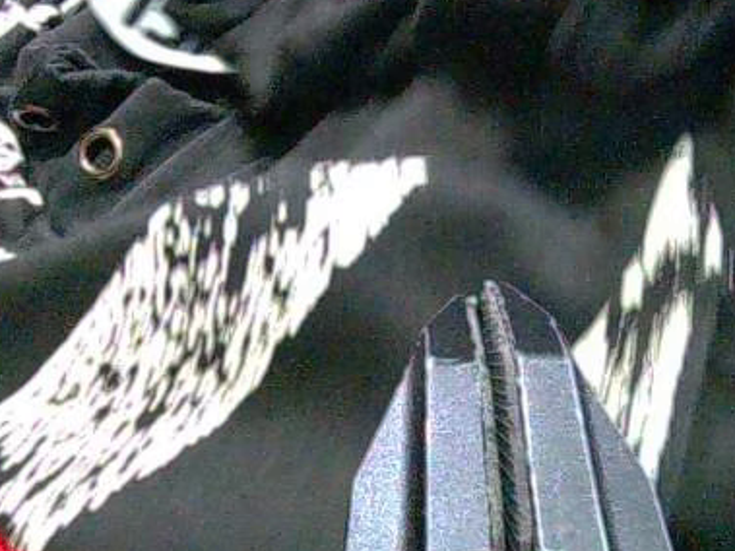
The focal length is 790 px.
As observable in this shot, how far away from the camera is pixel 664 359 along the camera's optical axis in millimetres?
120

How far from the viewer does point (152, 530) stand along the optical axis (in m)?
0.138

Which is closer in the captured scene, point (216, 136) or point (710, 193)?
point (710, 193)

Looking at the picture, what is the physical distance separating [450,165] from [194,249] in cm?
5.5

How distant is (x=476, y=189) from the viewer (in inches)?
5.84

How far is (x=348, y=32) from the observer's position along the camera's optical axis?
0.186 m

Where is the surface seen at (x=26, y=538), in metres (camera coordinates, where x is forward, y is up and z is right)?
(0.148, -0.047, -0.062)

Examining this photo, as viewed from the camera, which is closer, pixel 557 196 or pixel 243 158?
pixel 557 196

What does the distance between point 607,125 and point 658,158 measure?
0.036 feet

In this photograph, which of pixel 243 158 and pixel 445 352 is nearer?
pixel 445 352

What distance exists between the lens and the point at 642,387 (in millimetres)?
119

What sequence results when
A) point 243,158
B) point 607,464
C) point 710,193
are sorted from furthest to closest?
point 243,158 > point 710,193 > point 607,464

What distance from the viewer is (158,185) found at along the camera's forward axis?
19.3cm

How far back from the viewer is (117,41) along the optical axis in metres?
0.236

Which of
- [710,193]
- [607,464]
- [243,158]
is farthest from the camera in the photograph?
[243,158]

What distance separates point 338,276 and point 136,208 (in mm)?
57

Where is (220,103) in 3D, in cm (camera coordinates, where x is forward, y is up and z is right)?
(22.2, 4.9, -4.2)

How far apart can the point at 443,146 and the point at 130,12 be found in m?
0.134

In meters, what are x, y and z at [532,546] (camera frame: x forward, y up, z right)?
(0.070, -0.023, 0.014)

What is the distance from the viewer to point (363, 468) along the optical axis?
79 mm

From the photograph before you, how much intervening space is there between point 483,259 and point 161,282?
67 mm

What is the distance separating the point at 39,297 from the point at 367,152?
0.076m

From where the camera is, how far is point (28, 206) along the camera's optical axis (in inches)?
8.43
